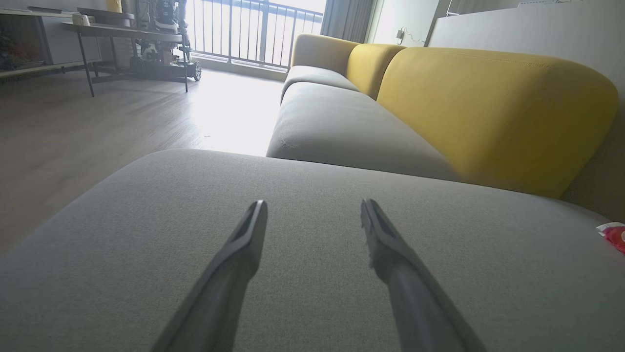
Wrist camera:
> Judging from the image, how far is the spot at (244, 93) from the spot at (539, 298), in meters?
Best guess: 2.471 meters.
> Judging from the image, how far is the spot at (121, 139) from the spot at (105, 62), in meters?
Best guess: 1.610 meters.
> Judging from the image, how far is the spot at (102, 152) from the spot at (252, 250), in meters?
Best guess: 1.345 meters.
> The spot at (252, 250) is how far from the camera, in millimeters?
It's roughly 82 millimeters from the lens.
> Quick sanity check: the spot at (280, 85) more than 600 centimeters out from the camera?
no
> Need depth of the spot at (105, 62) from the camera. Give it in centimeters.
214.7 centimeters, roughly.
